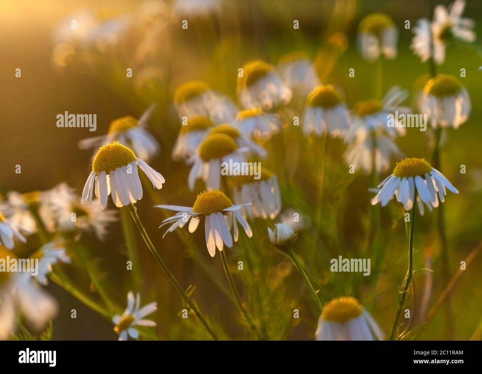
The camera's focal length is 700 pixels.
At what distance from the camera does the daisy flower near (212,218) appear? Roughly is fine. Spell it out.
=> One hundred thirty-five millimetres.
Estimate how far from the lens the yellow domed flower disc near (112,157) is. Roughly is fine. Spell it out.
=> One hundred thirty-six millimetres.
